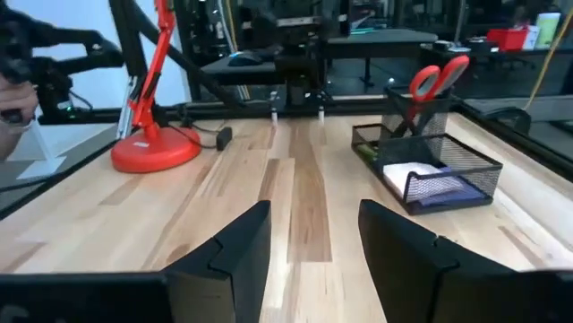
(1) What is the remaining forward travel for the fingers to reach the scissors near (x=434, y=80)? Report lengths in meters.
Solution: ~0.276 m.
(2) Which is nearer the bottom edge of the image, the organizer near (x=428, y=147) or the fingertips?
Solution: The fingertips.
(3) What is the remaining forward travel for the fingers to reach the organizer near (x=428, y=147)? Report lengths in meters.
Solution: ~0.298 m.
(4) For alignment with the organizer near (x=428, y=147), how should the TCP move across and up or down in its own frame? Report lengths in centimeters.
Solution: Right by 18.2 cm and down by 7.1 cm.
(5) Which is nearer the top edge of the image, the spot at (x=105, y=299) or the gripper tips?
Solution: The gripper tips.
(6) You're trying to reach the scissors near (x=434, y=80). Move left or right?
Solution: Right.
